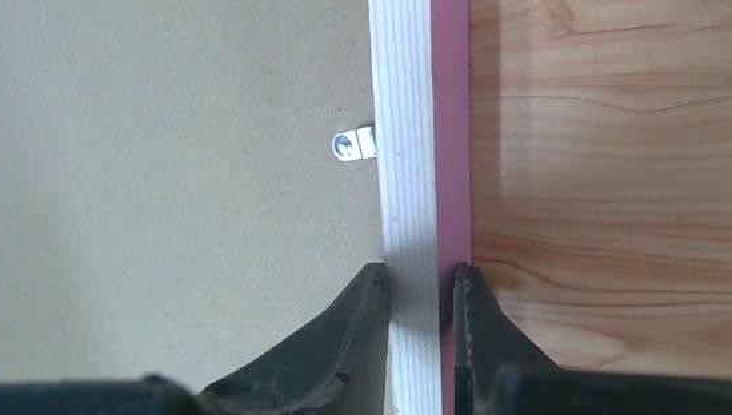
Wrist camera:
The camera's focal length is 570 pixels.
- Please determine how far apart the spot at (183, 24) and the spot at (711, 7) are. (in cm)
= 14.9
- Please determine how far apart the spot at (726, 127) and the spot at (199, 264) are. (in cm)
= 17.5
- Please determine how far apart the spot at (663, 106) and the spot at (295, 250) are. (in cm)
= 11.7
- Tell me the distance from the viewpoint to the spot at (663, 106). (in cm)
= 11.5
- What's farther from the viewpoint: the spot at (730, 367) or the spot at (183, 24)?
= spot at (183, 24)
